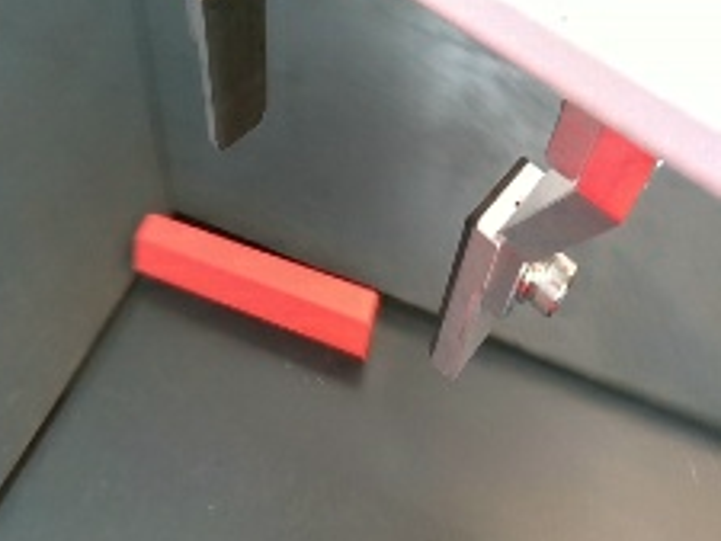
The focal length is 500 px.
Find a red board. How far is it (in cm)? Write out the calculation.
Location: (312, 305)
Edges: (137, 242), (369, 325)
Span in pixels = √((369 - 137)² + (325 - 242)²) = 246 px
True span ≈ 14.8 cm
Distance from the camera = focal length × true span / span in pixels = 500 × 14.8 / 246 = 30.1 cm
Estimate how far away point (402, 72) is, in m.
0.304
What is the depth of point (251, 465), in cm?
26.9
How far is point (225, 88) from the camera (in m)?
0.164
